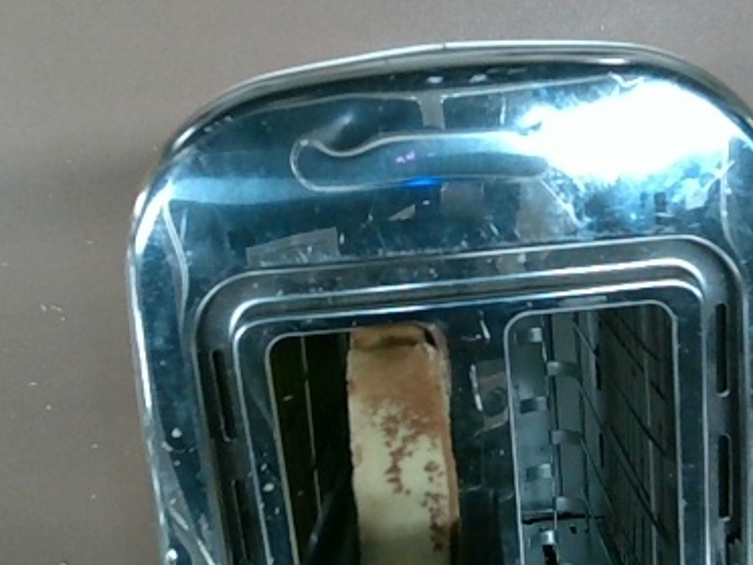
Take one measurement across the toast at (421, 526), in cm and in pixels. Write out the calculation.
True span ≈ 1.8 cm
Edges: (359, 530), (456, 524)
Span in pixels = √((456 - 359)² + (530 - 524)²) = 97 px
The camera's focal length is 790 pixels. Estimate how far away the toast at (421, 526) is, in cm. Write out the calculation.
Distance from the camera = focal length · true span / span in pixels = 790 · 1.8 / 97 = 14.7 cm
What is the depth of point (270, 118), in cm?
16.0
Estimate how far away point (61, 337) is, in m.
0.353
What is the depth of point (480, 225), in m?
0.161
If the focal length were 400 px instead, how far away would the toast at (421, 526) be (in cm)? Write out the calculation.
Distance from the camera = focal length · true span / span in pixels = 400 · 1.8 / 97 = 7.4 cm
